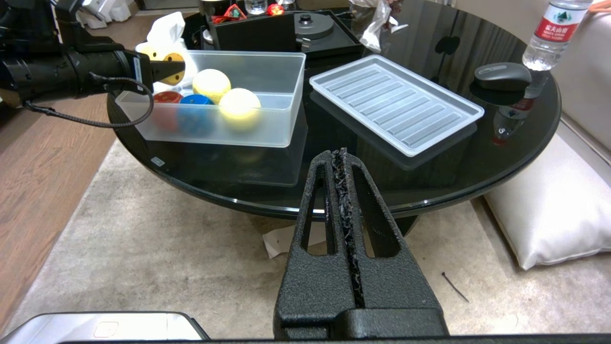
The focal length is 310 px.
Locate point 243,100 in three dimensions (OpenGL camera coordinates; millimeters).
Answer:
(-94, 102, -457)

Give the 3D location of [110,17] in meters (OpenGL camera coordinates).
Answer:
(-1.289, 1.000, -2.031)

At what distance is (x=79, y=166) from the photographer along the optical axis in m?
1.06

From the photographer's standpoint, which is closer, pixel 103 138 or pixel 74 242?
pixel 74 242

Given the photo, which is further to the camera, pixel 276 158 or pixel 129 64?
pixel 276 158

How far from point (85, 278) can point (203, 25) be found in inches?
28.08

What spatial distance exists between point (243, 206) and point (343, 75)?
1.133ft

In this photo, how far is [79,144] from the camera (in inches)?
45.13

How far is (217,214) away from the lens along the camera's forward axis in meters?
0.90

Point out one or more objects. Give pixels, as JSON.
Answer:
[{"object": "blue die", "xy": [196, 100]}, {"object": "red die", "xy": [167, 98]}]

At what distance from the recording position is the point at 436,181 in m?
0.41

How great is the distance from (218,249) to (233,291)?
127 millimetres

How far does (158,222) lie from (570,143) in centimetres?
120.3

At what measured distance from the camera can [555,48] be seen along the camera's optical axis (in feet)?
1.86

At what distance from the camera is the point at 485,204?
89.8 cm

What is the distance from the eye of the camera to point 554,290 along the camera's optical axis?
0.72 m

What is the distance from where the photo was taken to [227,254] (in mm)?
804

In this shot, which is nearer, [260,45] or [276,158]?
[276,158]
